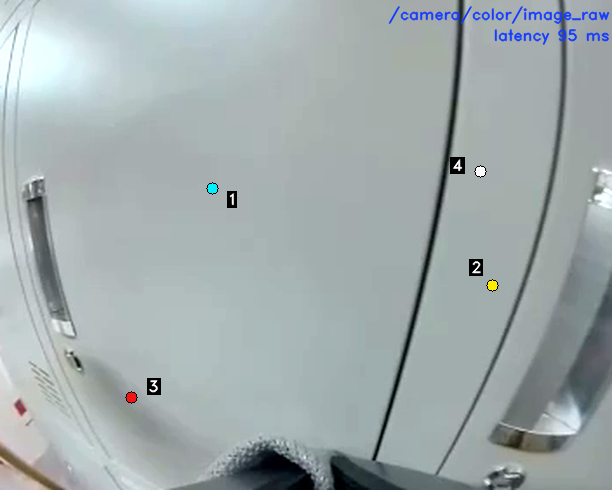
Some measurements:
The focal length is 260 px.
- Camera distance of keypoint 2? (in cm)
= 6.7
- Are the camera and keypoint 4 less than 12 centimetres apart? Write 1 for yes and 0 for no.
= 1
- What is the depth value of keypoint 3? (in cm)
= 13.8
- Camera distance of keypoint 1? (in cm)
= 9.2
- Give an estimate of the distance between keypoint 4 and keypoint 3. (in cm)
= 21.3
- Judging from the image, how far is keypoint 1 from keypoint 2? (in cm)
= 9.5
